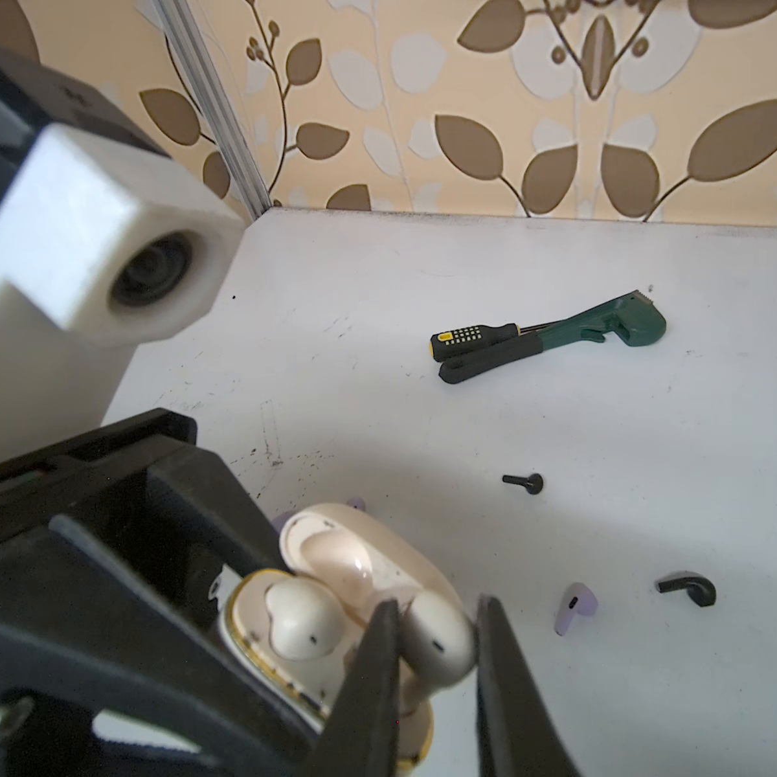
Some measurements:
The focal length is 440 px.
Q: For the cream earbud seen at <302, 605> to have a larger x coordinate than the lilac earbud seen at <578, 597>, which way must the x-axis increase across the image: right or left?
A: Left
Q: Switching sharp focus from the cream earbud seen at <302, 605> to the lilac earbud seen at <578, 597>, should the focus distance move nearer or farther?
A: Farther
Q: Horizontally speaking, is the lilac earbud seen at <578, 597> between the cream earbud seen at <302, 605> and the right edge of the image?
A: Yes
